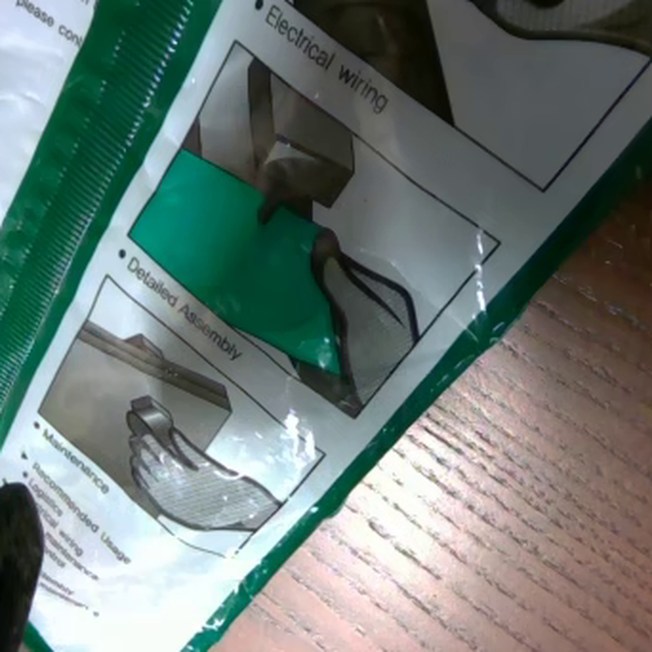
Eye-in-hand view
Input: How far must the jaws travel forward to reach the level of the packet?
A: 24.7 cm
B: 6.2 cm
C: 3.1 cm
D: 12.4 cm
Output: C
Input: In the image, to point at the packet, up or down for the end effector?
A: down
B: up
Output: B
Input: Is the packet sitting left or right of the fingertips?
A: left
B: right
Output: A
